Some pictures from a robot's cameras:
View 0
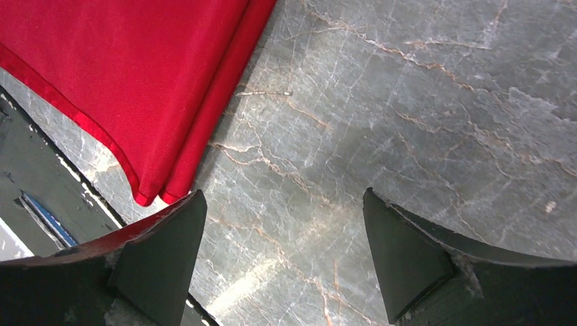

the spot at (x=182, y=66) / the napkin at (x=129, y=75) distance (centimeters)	5.5
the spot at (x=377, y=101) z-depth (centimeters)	15.2
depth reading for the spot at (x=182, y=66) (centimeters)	16.6
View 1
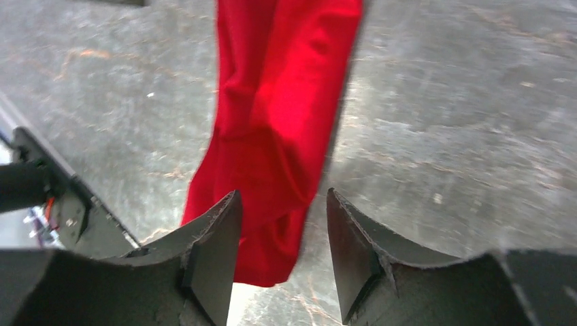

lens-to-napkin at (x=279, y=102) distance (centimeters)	20.4
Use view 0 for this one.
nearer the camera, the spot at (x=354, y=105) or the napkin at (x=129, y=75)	spot at (x=354, y=105)
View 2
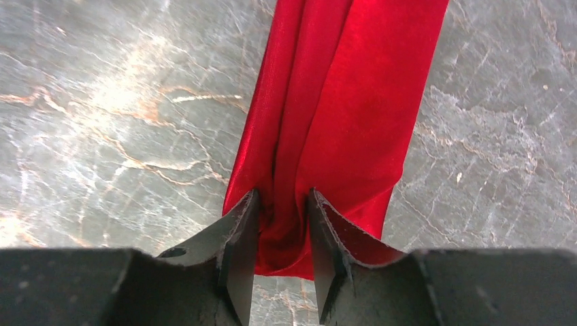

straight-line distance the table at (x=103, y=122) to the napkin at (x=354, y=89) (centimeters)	12.4
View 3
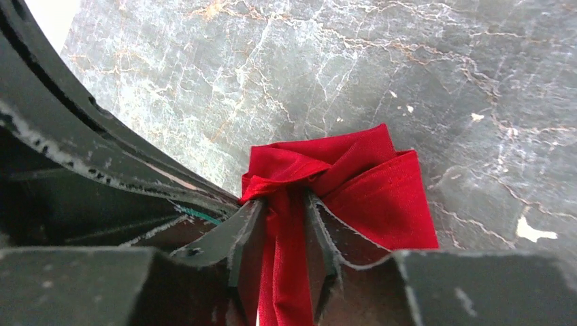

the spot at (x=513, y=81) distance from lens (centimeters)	11.1
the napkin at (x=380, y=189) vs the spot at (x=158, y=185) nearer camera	spot at (x=158, y=185)
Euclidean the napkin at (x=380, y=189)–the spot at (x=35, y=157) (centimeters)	11.6
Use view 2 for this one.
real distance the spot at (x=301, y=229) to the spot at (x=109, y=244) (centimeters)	10.1
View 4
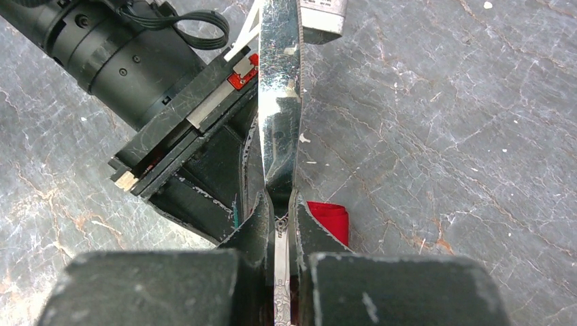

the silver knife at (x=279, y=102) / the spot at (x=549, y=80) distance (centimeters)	25.4
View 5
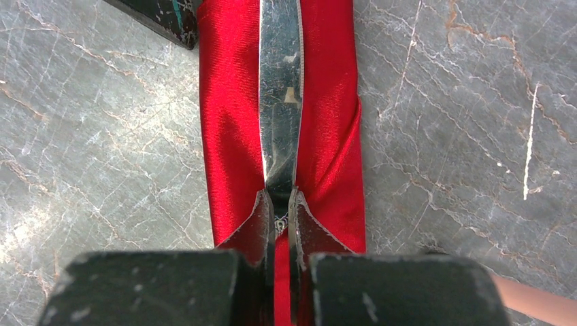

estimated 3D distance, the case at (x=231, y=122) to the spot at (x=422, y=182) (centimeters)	11.8
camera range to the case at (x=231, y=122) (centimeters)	15.2
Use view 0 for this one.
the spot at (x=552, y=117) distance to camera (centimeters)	13.0
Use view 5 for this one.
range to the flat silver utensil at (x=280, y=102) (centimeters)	13.1
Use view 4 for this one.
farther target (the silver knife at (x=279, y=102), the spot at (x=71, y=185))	spot at (x=71, y=185)
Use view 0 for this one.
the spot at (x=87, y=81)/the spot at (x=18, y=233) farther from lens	spot at (x=18, y=233)
